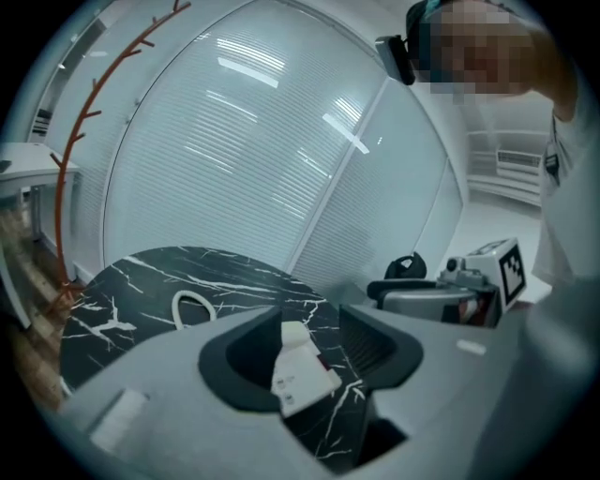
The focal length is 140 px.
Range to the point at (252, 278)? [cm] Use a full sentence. Measured from the camera, the point at (252, 278) is 52.4 cm away.
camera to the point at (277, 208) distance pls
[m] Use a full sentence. The z-distance from the camera to the point at (277, 208) is 0.678 m.
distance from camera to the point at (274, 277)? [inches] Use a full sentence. The camera is separated from the point at (274, 277) by 24.1 in.
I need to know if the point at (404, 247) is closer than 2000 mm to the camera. Yes
